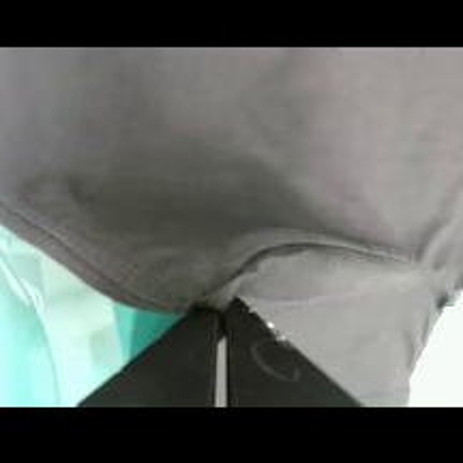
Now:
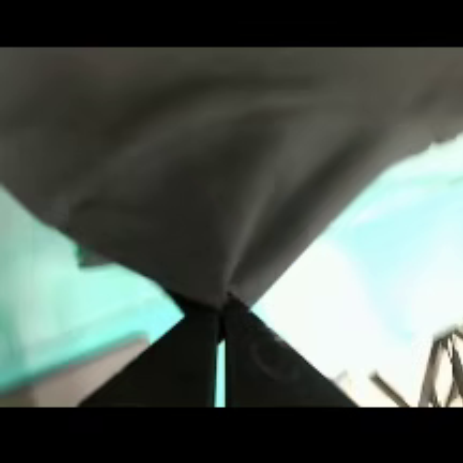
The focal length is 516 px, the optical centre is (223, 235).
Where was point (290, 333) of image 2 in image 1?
out of view
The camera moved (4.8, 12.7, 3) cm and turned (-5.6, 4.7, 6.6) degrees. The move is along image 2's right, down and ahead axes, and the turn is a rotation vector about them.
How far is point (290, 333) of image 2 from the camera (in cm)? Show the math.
Same point in image 1: out of view, so can't triangulate
Depth by eye ≈ 42.7 cm
